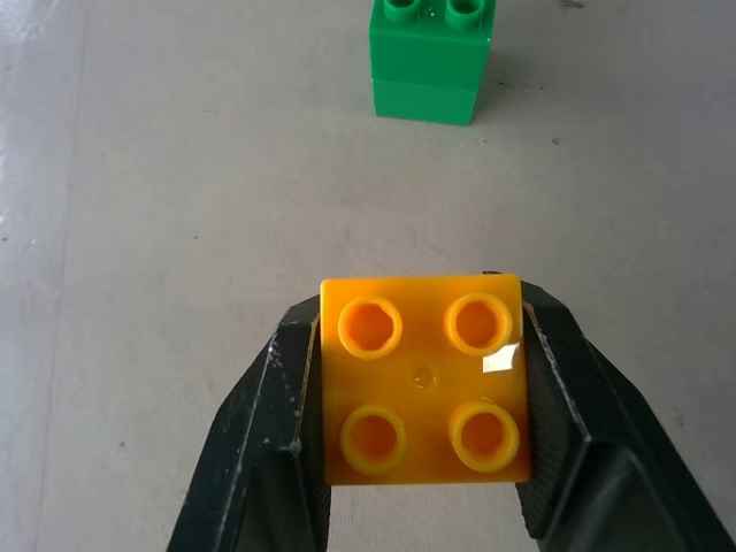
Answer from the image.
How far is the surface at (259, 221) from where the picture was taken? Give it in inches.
Roughly 5.5 in.
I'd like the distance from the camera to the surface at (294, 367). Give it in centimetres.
Roughly 7.1 cm.
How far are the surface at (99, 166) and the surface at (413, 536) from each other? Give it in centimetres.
Roughly 14.6 cm.
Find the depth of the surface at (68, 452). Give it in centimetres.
Roughly 12.8 cm.
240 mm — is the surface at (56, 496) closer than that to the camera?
Yes.
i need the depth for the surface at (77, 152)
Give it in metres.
Roughly 0.148 m.
